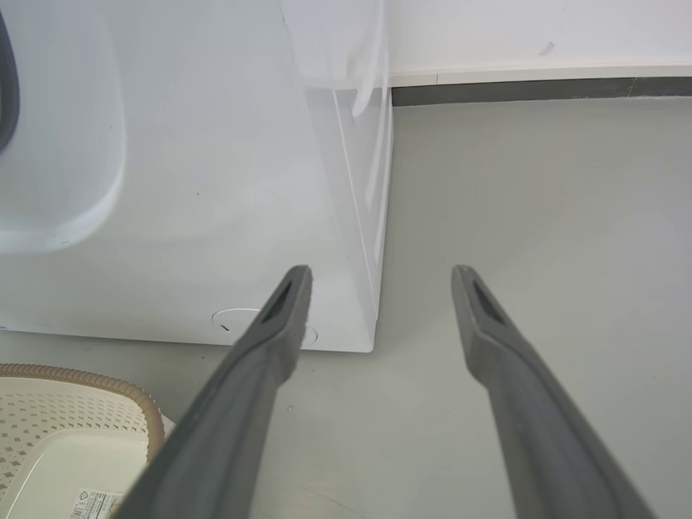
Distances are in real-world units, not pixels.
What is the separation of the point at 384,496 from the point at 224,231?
1.035 ft

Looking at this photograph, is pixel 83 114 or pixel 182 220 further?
pixel 182 220

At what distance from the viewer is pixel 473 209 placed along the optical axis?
0.57 metres

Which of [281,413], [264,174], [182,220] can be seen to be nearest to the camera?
[264,174]

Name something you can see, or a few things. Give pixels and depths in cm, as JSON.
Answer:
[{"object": "basket", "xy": [45, 371], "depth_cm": 34.0}, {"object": "dark baseboard", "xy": [564, 87], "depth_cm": 67.7}]

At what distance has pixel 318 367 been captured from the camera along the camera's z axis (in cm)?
46.1

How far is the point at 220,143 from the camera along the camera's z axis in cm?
19.4

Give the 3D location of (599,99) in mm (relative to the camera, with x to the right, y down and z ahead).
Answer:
(528, -336, 681)

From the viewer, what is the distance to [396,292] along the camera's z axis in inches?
20.00

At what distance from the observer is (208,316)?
1.282 ft

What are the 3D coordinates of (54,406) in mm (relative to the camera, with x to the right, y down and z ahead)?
(-314, 159, 395)

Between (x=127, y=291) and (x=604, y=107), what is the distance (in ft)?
2.86

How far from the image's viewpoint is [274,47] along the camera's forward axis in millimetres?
149

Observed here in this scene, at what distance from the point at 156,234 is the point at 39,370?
0.20 metres

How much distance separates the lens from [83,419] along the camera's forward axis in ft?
1.37

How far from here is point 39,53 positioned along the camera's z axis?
18.7cm

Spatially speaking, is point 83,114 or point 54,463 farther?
point 54,463

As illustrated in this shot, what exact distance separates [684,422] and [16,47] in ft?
2.10
